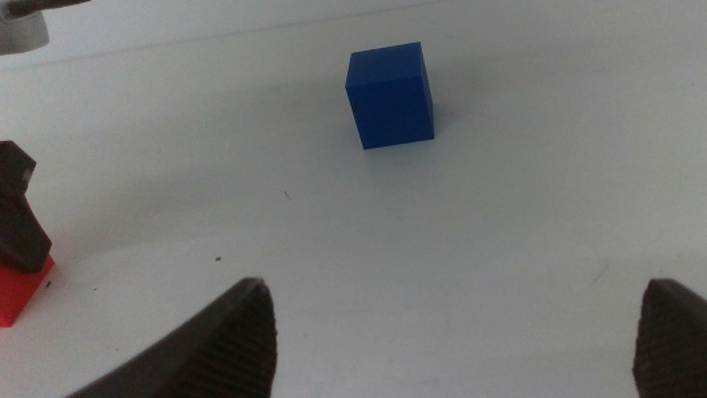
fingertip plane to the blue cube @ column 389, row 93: 29 cm
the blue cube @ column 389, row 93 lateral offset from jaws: 3 cm to the left
